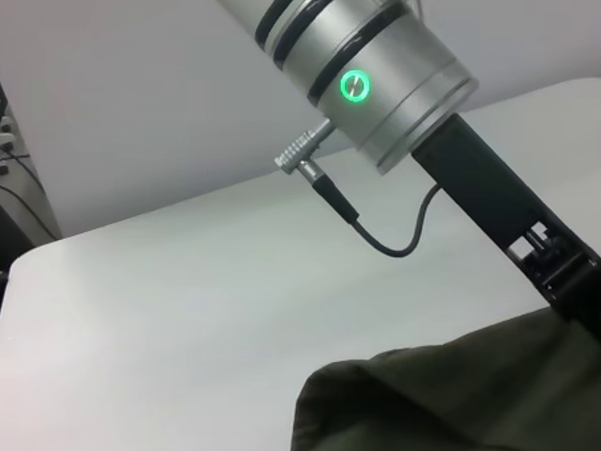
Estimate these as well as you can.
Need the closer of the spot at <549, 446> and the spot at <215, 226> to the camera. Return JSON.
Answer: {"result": "spot at <549, 446>"}
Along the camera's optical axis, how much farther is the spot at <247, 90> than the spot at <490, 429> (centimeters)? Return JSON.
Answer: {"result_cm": 36.7}
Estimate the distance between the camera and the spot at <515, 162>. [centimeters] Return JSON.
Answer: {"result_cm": 66.2}
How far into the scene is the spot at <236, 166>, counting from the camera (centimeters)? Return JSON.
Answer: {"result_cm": 78.7}
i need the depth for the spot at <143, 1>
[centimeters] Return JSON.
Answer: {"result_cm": 70.7}
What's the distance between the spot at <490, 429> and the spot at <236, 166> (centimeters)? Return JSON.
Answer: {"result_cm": 45.1}
